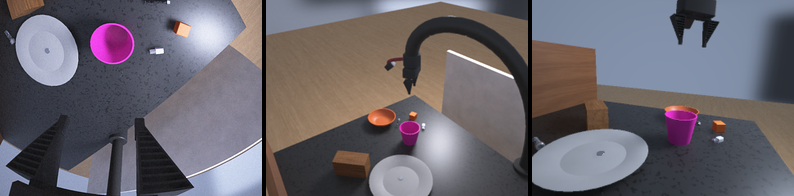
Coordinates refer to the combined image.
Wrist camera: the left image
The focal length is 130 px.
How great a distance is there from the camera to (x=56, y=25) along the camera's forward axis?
0.267 meters

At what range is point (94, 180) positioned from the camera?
1122 mm

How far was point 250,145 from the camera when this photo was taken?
307 millimetres

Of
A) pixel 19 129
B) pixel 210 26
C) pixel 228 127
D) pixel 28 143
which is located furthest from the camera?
pixel 28 143

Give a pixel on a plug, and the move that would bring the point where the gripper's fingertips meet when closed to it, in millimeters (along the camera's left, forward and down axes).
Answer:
[156, 50], offset (-93, 206, -140)

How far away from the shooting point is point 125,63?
36.0cm

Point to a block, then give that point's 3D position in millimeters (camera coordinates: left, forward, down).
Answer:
[181, 29], at (-117, 261, -159)

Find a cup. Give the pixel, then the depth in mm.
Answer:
(112, 43), 318 mm

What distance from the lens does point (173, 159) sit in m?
0.572

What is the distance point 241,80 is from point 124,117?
21.39 inches

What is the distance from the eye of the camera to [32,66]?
34.8 cm

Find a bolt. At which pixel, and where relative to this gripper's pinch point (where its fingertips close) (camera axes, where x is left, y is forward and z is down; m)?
(158,1), offset (-0.089, 0.125, -0.236)

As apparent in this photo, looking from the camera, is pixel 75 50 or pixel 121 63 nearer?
pixel 75 50

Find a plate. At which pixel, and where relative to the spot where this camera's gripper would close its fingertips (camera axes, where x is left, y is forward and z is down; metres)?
[35,54], offset (0.275, 0.213, -0.157)

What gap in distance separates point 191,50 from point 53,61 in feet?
1.333

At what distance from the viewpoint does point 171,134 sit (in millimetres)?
673

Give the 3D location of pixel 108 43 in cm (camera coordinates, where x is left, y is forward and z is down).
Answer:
(5.7, 31.6, -14.0)

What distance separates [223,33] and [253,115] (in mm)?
322

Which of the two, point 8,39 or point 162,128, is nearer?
point 8,39

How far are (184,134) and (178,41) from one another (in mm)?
461

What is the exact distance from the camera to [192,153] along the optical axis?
1.658ft

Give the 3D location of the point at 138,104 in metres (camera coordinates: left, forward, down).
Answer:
(-0.025, 0.466, 0.022)

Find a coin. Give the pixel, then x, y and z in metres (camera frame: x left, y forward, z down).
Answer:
[47,50], at (0.247, 0.320, -0.140)
